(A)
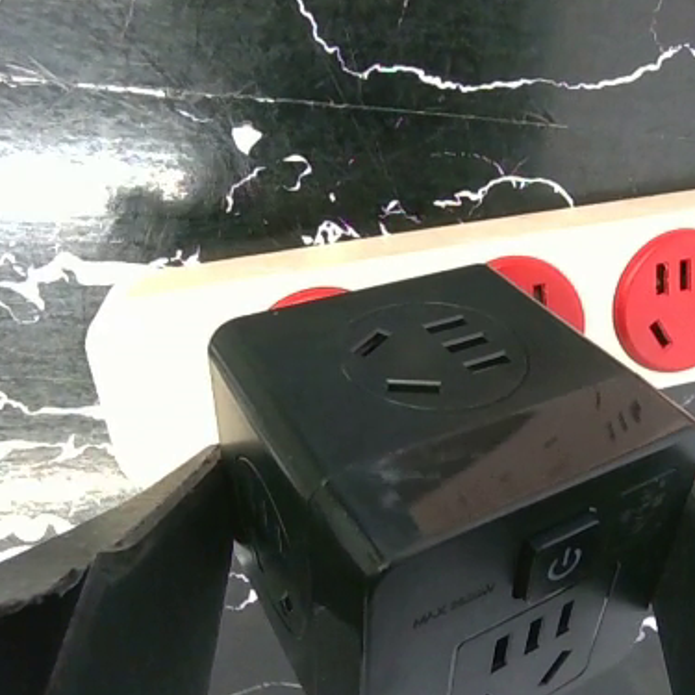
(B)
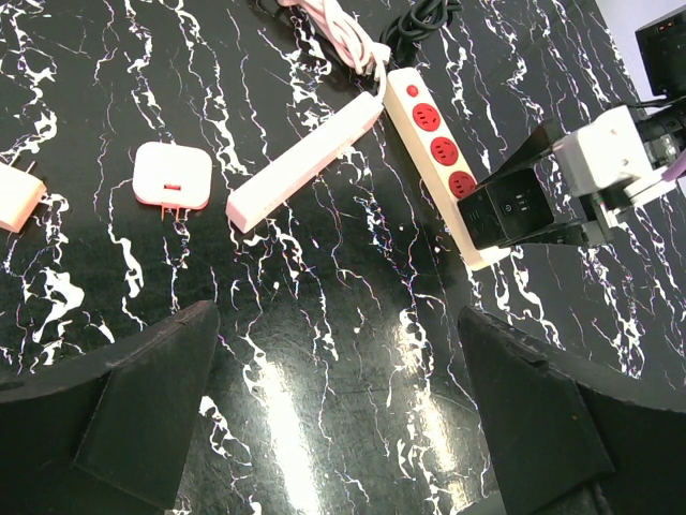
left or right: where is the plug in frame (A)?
right
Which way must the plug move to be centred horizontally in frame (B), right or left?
right
